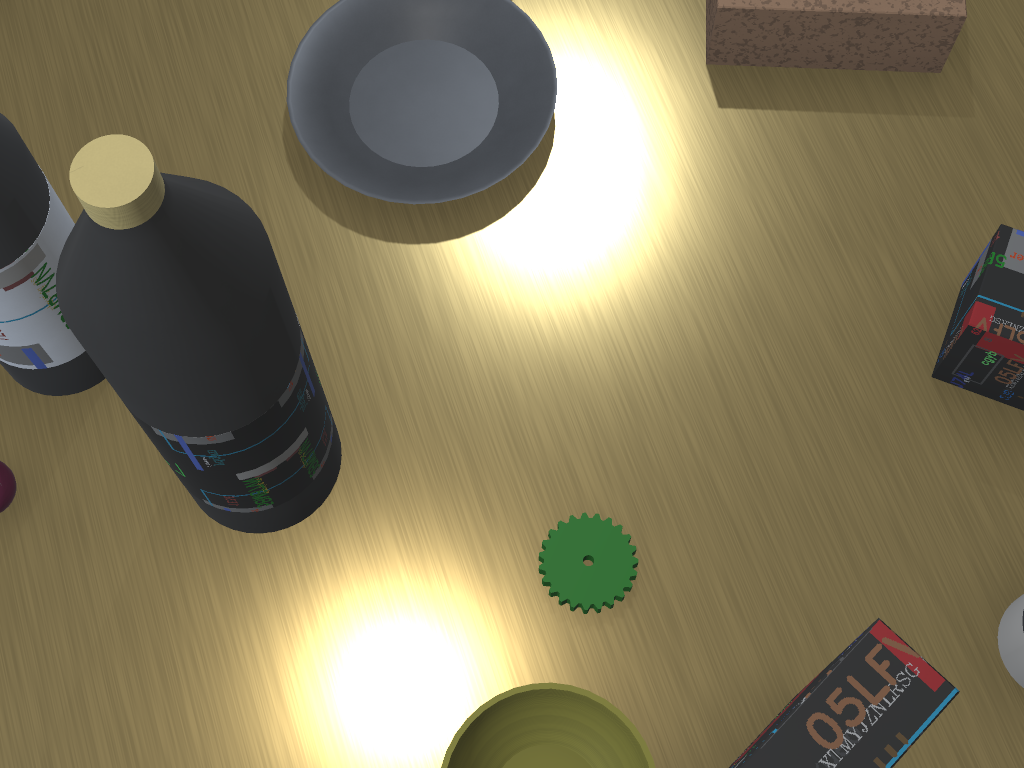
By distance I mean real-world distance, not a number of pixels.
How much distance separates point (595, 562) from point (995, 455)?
23.4cm

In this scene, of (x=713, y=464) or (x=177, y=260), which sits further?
(x=713, y=464)

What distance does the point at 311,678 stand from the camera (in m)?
0.738

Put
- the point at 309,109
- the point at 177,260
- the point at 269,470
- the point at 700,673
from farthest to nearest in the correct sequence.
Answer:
the point at 309,109, the point at 700,673, the point at 269,470, the point at 177,260

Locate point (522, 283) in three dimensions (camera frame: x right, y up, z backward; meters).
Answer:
(0.006, 0.059, -0.824)

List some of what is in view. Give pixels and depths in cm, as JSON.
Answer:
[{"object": "bottle", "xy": [197, 336], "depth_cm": 54.7}]

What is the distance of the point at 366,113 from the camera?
864 mm

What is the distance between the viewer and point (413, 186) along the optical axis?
0.832m

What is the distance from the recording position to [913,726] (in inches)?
21.24

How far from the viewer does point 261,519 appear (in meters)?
0.745

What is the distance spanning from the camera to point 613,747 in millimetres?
707

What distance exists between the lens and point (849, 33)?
0.843 m

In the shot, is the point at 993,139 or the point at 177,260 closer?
the point at 177,260

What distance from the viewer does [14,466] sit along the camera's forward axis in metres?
0.783

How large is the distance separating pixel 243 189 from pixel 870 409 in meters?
0.393

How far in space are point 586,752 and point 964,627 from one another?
213 mm

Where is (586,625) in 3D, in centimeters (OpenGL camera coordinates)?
(4.0, -12.9, -74.7)

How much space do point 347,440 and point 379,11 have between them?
28.1cm
